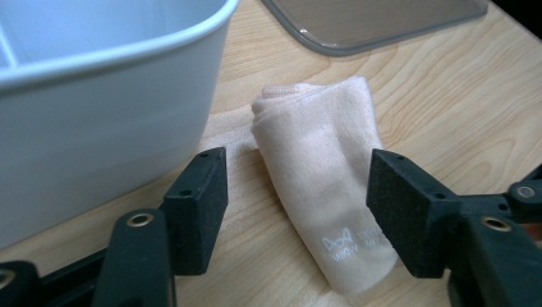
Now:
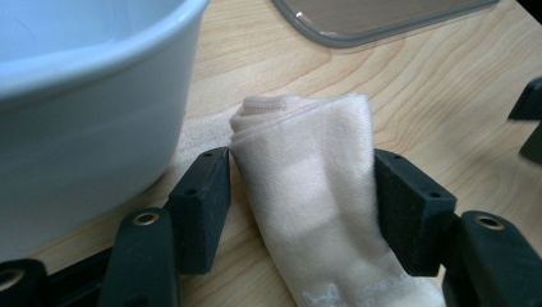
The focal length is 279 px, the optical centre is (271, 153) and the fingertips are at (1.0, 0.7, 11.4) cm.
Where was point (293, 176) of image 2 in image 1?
[312, 142]
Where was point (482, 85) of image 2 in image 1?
[472, 85]
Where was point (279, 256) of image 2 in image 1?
[297, 218]
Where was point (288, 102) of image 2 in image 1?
[301, 88]
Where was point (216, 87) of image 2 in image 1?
[233, 89]
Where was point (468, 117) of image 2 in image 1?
[459, 112]
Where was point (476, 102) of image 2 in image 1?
[467, 100]
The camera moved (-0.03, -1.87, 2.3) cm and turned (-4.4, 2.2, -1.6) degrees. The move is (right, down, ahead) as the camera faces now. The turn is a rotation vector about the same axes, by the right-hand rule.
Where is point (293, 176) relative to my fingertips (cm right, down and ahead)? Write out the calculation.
Match in image 1: (312, 142)
Lens distortion: small
Without the rotation = (312, 142) rotated by (4.4, -2.2, 1.6) degrees = (302, 122)
Disparity in y = 122 - 176 = -54 px
Pixels from centre = 122 - 153 = -31 px
Depth = (focal length * move down - pixels from centre * move ahead) / disparity = (279 * (-1.87) - (-31) * 2.3) / (-54) = (-521.73 - (-71.3)) / (-54) = -450.43 / (-54) = 8.3 cm
Right of the camera = (x - centre x) * depth / focal length = (293 - 271) * 8.3 / 279 = 0.7 cm
Down from the camera = (y - centre y) * depth / focal length = (176 - 153) * 8.3 / 279 = 0.7 cm
Offset = (right, down, depth) - fingertips = (0.7, 0.7, 8.3) - (1.0, 0.7, 11.4) = (-0.3, 0.0, -3.1) cm
Is that point where the fingertips would close? maybe
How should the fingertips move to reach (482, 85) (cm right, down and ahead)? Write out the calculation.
Match in image 1: (472, 85)
Lens distortion: small
Without the rotation = (472, 85) rotated by (4.4, -2.2, 1.6) degrees = (462, 70)
Disparity in x = 462 - 482 = -20 px
Pixels from centre = 462 - 271 = 191 px
Depth = (focal length * move right - pixels from centre * move ahead) / disparity = (279 * (-0.03) - 191 * 2.3) / (-20) = (-8.37 - 439.3) / (-20) = -447.67 / (-20) = 22.4 cm
Right of the camera ≈ 17.2 cm
Down from the camera ≈ -5.6 cm
Offset = (right, down, depth) - fingertips = (17.2, -5.6, 22.4) - (1.0, 0.7, 11.4) = (16.2, -6.3, 11.0) cm
Is that point where the fingertips would close? no
